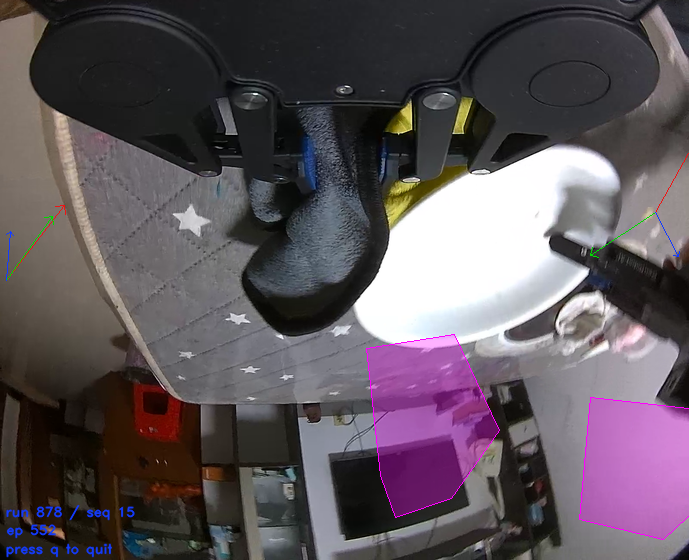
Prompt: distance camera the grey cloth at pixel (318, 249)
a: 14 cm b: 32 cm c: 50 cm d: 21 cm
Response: a

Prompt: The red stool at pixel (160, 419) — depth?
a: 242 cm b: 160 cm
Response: b

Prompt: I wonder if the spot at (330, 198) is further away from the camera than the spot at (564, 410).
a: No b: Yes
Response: a

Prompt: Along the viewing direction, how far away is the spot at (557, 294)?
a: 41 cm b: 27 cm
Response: b

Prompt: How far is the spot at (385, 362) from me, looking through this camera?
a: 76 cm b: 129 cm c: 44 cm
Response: c

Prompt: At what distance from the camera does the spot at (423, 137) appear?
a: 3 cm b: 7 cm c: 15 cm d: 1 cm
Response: b

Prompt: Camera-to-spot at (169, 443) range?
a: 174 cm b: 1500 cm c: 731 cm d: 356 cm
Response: a

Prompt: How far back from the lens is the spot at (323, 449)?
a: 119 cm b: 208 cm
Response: b

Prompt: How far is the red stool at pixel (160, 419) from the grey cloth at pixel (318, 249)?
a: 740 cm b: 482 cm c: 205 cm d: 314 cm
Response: c

